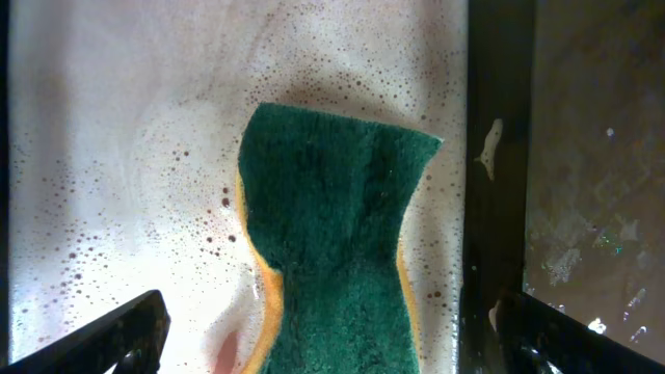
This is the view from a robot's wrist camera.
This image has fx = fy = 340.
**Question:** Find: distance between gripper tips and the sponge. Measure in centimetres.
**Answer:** 4.3

